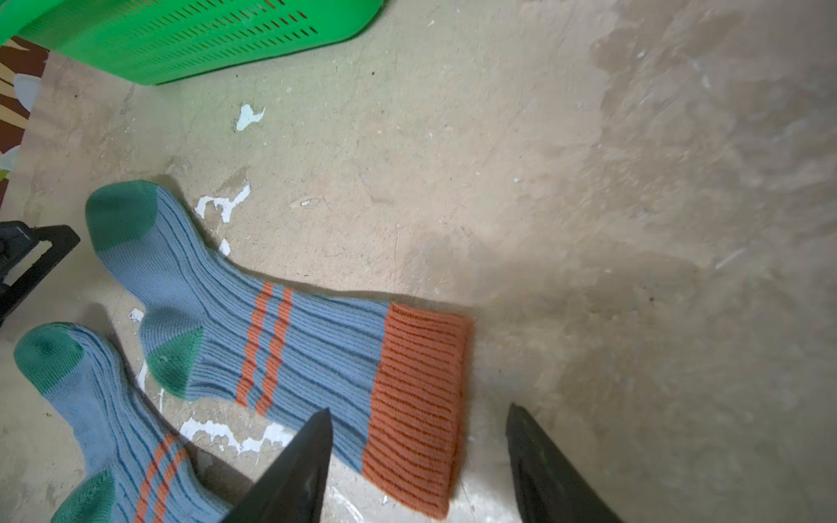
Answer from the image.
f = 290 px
Suppose you trimmed away the left half of the picture. Would most of the sock at pixel (242, 340) remain?
no
Compared with the right side of the image, does the left side show less or more of the green basket at pixel (149, 40)?
more
Is a small rightward camera yaw a good way to centre the sock at pixel (242, 340)?
no
